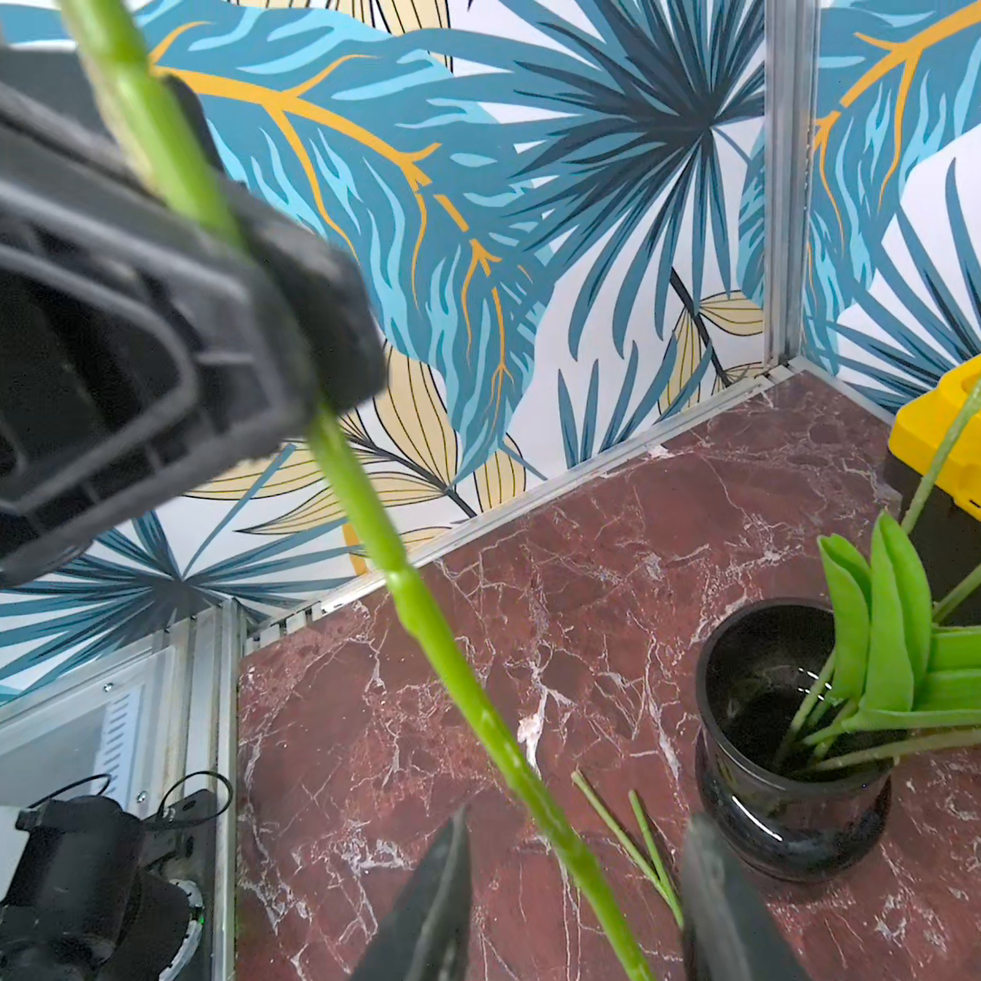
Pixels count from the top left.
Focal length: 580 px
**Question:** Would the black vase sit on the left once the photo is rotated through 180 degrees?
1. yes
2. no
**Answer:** 1

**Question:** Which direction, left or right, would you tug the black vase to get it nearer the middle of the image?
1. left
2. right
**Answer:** 1

